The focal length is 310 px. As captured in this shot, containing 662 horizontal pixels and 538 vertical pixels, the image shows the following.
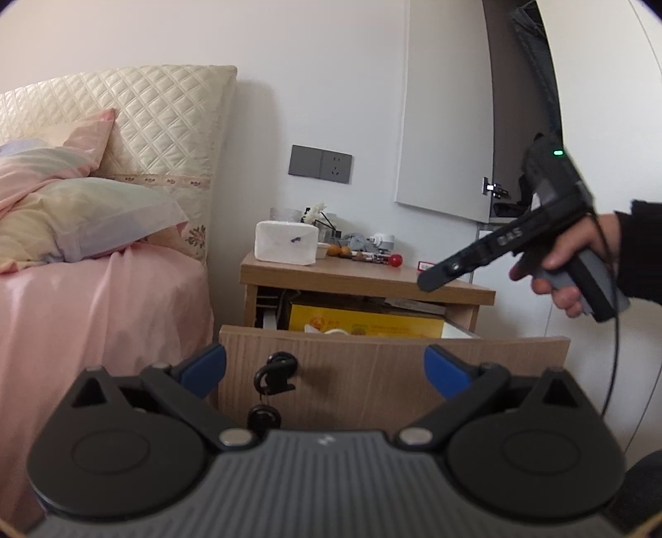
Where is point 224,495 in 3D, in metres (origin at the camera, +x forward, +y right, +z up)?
(0.041, -0.018, -0.038)

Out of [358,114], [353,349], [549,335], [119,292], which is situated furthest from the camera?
[358,114]

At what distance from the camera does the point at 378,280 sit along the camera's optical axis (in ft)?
1.361

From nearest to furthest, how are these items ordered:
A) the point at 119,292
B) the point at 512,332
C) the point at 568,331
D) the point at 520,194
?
the point at 119,292 → the point at 568,331 → the point at 512,332 → the point at 520,194

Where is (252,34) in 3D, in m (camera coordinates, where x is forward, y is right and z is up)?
(0.708, -0.238, 0.746)

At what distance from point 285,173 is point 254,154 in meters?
0.103

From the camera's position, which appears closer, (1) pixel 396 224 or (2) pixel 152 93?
(2) pixel 152 93

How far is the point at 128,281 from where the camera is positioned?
302 millimetres

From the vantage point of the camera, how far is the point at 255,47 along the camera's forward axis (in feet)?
2.363

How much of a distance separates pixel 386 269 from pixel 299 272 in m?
0.225

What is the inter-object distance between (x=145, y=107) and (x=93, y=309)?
62.9 centimetres

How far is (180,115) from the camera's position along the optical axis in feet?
1.973

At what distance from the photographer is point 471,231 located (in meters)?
0.954

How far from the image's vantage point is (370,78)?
0.807m

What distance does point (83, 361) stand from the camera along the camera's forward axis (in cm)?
17.2

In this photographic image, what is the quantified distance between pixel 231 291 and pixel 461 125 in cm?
89.6

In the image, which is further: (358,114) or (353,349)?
(358,114)

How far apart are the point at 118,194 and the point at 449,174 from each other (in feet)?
2.908

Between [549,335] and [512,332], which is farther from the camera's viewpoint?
[512,332]

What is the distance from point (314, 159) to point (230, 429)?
83.8 cm

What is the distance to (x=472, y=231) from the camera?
955 millimetres

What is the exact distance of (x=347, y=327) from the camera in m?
0.465

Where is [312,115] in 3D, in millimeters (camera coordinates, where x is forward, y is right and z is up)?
(796, -49, 461)
